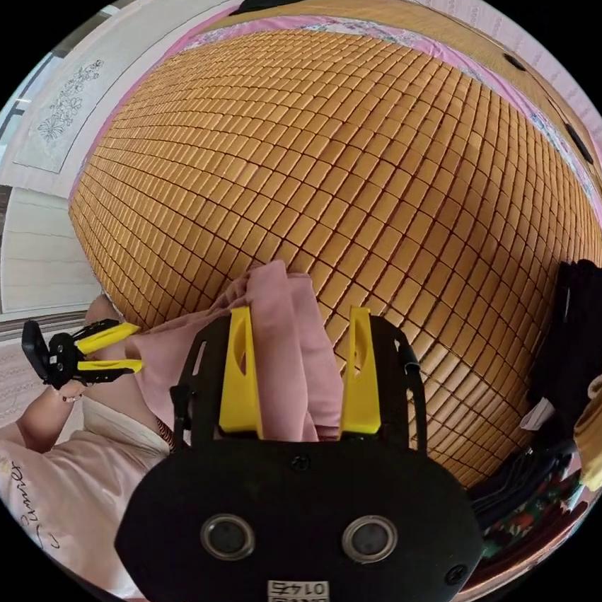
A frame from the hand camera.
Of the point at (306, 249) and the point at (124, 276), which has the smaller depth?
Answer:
point at (306, 249)
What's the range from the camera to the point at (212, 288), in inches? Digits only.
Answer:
10.2
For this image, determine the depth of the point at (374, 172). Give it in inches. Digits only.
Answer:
8.3
